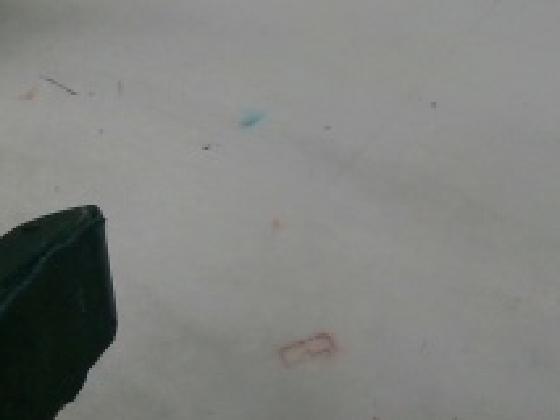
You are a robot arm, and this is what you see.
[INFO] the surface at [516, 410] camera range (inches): 5
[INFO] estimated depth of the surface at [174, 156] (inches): 8
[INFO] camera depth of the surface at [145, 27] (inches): 11
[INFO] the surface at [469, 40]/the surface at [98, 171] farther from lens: surface at [469, 40]
